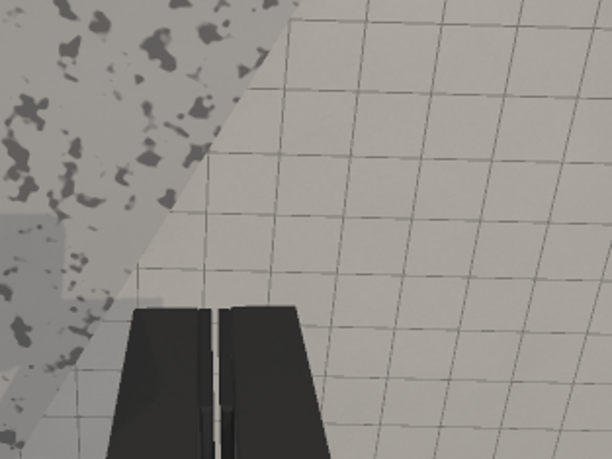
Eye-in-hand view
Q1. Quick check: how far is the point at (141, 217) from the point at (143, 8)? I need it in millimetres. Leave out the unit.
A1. 40

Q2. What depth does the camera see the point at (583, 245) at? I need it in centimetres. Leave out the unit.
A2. 18.4

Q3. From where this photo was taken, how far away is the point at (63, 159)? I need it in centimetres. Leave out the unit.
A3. 16.4

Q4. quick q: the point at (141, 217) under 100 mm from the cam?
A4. No.

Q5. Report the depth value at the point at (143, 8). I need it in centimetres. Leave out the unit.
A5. 15.0

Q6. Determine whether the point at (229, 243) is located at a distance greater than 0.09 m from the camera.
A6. Yes.

